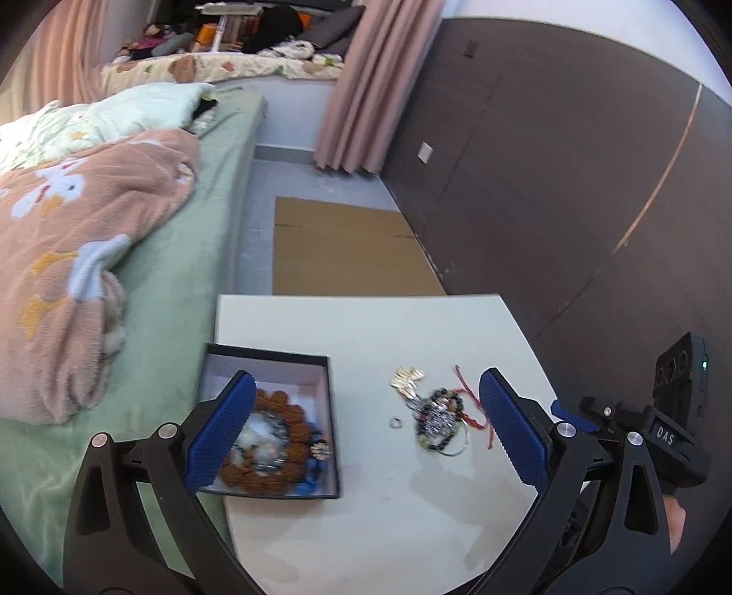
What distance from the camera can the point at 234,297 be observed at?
302 millimetres

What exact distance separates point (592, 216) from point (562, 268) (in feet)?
0.584

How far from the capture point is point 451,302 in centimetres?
41.7

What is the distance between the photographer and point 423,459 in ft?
0.794

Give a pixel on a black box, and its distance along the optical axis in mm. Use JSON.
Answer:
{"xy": [267, 354], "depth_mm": 215}

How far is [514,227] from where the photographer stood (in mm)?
821

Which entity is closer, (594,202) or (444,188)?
(594,202)

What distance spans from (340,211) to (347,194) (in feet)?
0.692

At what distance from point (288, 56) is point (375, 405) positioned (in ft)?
5.796

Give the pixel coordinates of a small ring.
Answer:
(395, 422)

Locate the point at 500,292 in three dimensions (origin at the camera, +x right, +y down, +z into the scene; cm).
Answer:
(45.5, -0.4, 88.1)

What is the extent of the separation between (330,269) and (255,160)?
1.013 m

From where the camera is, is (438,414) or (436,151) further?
(436,151)

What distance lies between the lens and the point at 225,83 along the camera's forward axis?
3.512 ft

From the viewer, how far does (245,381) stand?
0.096m

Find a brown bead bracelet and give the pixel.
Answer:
(274, 476)

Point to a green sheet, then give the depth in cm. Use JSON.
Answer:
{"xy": [183, 256], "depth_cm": 32.1}

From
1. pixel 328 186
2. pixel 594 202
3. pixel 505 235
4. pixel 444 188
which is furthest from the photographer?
pixel 328 186

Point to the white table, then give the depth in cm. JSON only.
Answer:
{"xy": [366, 330], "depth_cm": 33.4}

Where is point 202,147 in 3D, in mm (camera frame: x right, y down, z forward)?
(-405, -361, 542)

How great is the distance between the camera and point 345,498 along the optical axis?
197 mm

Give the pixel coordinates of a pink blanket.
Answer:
(73, 238)

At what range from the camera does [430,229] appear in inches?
49.76
